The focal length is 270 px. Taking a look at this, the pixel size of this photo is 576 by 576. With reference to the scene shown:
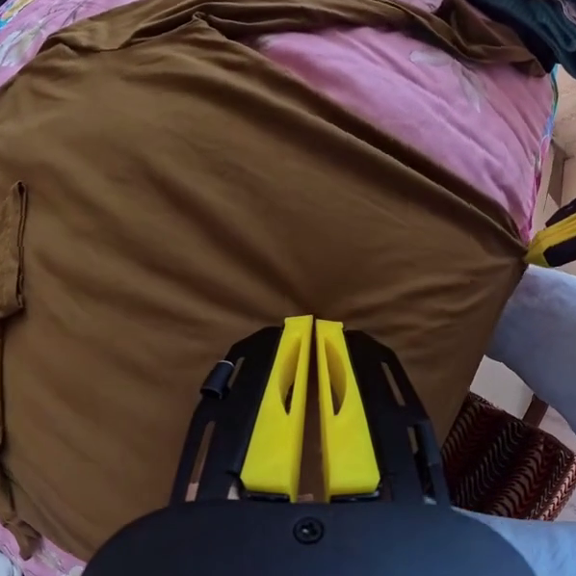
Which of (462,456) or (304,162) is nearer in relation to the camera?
(304,162)

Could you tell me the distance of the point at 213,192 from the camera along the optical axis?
16.4 cm

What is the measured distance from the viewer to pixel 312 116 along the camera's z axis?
170 millimetres

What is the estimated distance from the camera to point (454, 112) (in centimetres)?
19.0

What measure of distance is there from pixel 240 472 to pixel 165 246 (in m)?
0.14

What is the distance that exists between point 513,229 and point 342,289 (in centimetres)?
19.9

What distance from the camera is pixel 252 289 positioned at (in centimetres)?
16.5

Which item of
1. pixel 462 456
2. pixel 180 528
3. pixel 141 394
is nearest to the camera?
pixel 180 528

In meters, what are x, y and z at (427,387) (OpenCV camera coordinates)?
(0.104, 0.074, 0.177)

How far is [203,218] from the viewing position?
0.16m

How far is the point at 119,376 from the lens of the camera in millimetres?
154

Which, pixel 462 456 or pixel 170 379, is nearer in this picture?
pixel 170 379

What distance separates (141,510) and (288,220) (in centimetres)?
23.9

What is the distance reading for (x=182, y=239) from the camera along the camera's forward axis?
0.16 m

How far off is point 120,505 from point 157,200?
225 mm

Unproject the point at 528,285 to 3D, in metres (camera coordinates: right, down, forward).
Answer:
(0.354, -0.014, 0.304)

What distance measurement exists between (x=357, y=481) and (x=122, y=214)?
19.0 cm

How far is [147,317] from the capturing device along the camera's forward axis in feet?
0.52

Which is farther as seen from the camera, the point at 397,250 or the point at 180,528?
the point at 397,250

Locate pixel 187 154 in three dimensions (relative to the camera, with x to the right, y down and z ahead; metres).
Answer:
(-0.067, -0.088, 0.163)

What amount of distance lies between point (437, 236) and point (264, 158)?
0.14 m

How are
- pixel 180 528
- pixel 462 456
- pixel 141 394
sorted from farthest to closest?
pixel 462 456
pixel 141 394
pixel 180 528

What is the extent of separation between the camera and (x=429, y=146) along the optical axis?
0.18 meters
